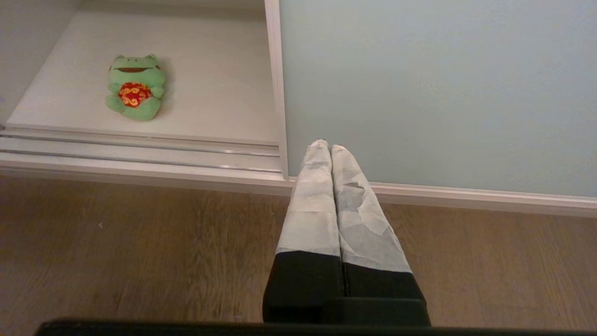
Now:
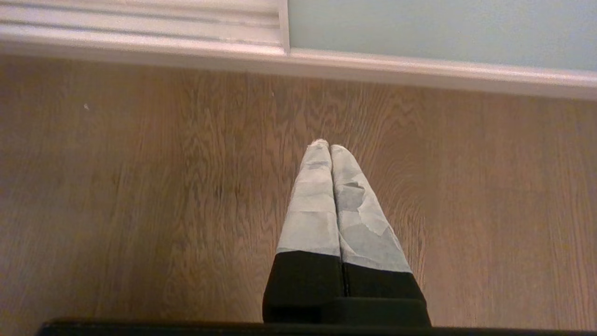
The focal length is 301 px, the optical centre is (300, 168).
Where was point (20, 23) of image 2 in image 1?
[59, 155]
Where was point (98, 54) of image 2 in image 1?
[119, 178]
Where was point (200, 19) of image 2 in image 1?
[211, 151]
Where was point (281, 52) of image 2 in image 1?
[281, 178]
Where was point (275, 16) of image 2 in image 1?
[276, 148]
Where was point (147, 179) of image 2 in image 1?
[148, 298]
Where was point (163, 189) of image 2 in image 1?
[163, 308]
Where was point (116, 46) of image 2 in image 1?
[136, 173]
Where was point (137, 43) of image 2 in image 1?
[155, 170]
